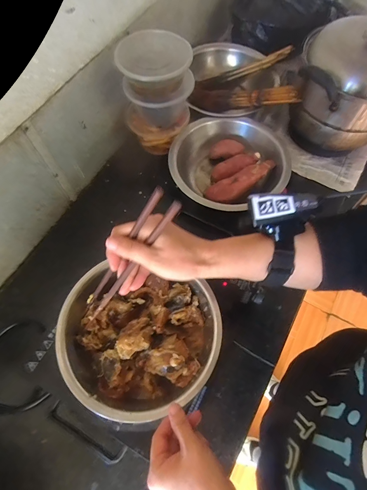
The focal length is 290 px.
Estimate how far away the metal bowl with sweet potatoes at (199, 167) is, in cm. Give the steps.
Endpoints: (167, 164), (291, 164)
True size ≈ 28.0 cm
Size in pixels = 291 − 167 = 124 px
Distance = focal length × true size ÷ size in pixels = 290 × 28.0 ÷ 124 = 65.5 cm
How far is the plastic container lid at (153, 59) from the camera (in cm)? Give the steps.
Endpoints: (113, 55), (192, 55)
True size ≈ 14.6 cm
Size in pixels = 192 − 113 = 79 px
Distance = focal length × true size ÷ size in pixels = 290 × 14.6 ÷ 79 = 53.6 cm
